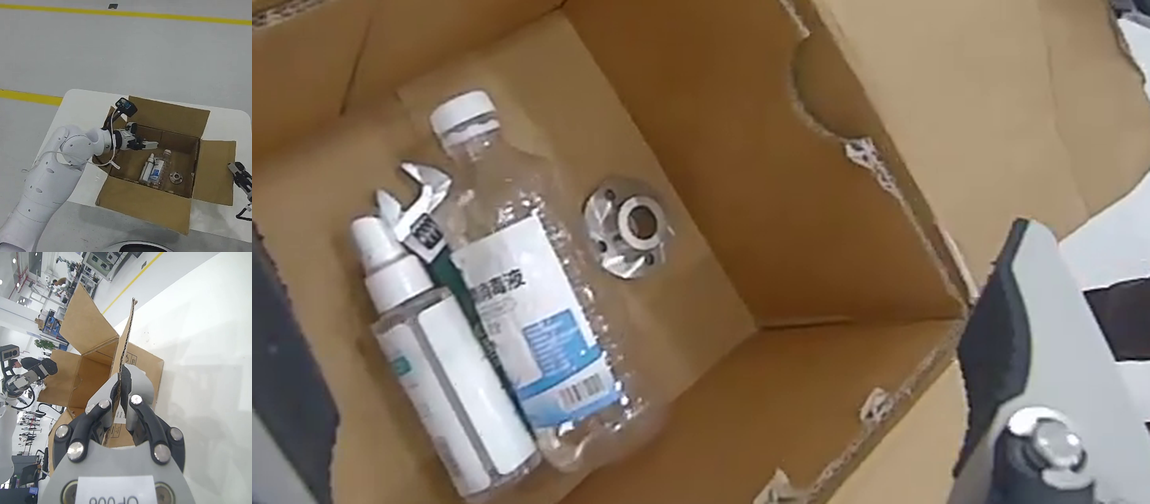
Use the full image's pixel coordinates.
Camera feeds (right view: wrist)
the spray bottle @ (429, 377) span across:
0.04 m
the wrench @ (429, 231) z distance from camera:
0.37 m
approx. length of the spray bottle @ (429, 377):
0.14 m
